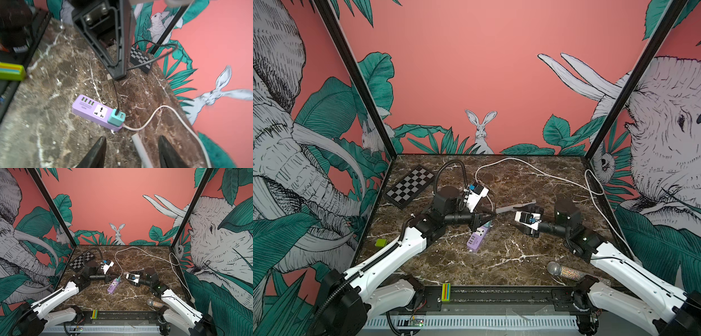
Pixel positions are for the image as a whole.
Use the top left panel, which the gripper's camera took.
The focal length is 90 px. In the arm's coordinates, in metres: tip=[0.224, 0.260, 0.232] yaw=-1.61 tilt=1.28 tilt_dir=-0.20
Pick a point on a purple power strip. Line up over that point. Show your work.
Purple power strip: at (91, 108)
Going straight down, the gripper lands at: (88, 166)
Gap right in the picture ≈ -0.038 m, after correcting for the viewing angle (in raw pixels, the point is right of the landing spot)
Gap up in the picture ≈ 0.123 m
Picture right, in the arm's axes = (cos(yaw), sin(yaw)) = (cos(-1.61), sin(-1.61)) = (-0.039, -0.999)
Picture up, in the arm's axes = (-sin(yaw), cos(yaw)) = (0.999, -0.039)
Move = gap right × picture right + gap up × picture up = -0.038 × (-0.039, -0.999) + 0.123 × (0.999, -0.039) = (0.124, 0.033) m
Goal = tip + move = (0.224, 0.260) + (0.124, 0.033) = (0.348, 0.293) m
Distance to move = √(0.124² + 0.033²) = 0.128 m
Lined up before moving (within 0.02 m)? 0.128 ≥ 0.02, so no
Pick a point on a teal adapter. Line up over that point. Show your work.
Teal adapter: at (116, 117)
Going straight down, the gripper lands at: (88, 166)
Gap right in the picture ≈ 0.029 m
Gap up in the picture ≈ 0.091 m
Picture right, in the arm's axes = (cos(yaw), sin(yaw)) = (cos(-1.61), sin(-1.61)) = (-0.039, -0.999)
Picture up, in the arm's axes = (-sin(yaw), cos(yaw)) = (0.999, -0.039)
Move = gap right × picture right + gap up × picture up = 0.029 × (-0.039, -0.999) + 0.091 × (0.999, -0.039) = (0.090, -0.033) m
Goal = tip + move = (0.224, 0.260) + (0.090, -0.033) = (0.314, 0.227) m
Distance to move = √(0.090² + (-0.033)²) = 0.096 m
Lined up before moving (within 0.02 m)? 0.096 ≥ 0.02, so no
